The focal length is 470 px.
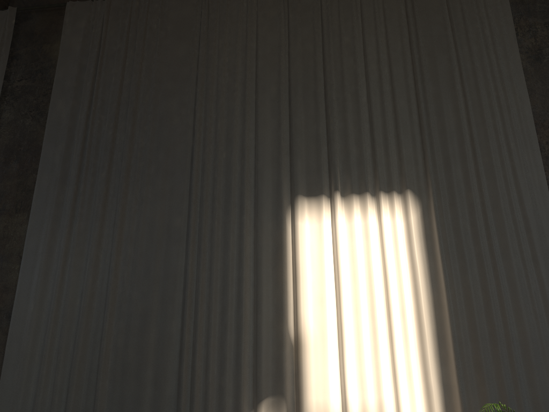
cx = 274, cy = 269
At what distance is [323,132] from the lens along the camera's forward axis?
728cm

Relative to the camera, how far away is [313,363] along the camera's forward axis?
6.20 m

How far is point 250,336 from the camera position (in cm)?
646

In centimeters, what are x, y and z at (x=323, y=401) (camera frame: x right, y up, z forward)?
(63, -168, 603)

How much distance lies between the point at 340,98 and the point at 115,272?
14.4ft

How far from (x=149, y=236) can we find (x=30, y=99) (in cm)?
370

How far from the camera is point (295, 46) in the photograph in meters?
7.81

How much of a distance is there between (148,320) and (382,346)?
3214mm

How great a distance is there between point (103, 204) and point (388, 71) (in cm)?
495

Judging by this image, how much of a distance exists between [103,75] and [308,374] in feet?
19.9

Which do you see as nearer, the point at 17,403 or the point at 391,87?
the point at 17,403

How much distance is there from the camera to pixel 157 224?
7.04 meters

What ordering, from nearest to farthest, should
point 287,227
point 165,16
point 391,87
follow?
point 287,227
point 391,87
point 165,16

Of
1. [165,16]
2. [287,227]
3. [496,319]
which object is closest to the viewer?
[496,319]

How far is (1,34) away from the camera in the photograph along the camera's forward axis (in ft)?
28.3

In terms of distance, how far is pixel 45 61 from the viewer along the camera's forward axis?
27.9 ft

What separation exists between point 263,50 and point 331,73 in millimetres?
1262

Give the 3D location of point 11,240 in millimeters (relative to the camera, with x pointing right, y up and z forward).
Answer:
(-4151, 468, 7438)

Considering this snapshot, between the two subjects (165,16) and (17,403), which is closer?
(17,403)

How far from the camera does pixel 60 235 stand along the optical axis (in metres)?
7.26

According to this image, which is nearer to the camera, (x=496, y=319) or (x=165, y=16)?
(x=496, y=319)

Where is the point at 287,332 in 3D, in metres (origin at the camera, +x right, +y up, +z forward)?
(0.18, -0.85, 6.36)

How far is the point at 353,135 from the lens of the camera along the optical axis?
7.20 meters
